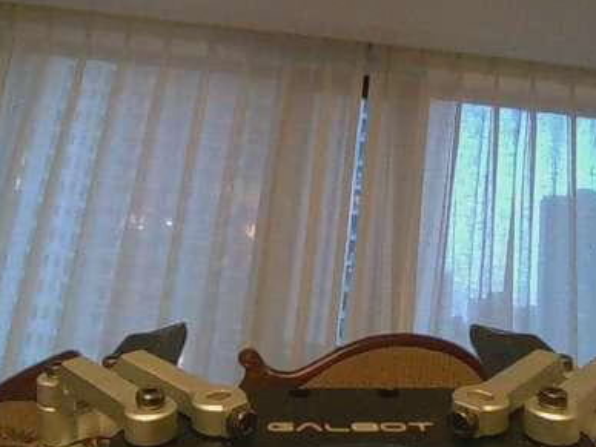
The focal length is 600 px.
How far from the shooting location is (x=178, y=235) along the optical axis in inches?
101.37

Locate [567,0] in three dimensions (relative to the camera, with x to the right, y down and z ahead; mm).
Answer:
(925, -765, 2012)

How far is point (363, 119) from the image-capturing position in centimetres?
268.8

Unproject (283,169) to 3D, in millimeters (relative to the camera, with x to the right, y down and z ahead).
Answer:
(-63, -237, 2628)

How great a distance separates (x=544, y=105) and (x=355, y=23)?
98.1 cm

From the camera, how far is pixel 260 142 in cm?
265.1

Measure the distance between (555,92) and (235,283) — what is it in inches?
65.94

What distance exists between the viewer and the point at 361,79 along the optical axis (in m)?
2.710

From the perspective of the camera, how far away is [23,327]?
2503mm

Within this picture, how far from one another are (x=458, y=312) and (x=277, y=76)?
4.290 ft

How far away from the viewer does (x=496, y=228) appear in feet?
8.485

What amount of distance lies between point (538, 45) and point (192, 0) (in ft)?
4.554

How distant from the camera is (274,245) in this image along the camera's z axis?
2.565 metres

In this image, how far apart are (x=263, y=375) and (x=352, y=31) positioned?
141.9 centimetres

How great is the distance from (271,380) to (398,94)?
147.9 cm

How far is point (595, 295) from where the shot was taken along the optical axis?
2.509m

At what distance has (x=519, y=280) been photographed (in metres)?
2.538

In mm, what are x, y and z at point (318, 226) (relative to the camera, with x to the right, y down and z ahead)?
(90, 11, 2579)
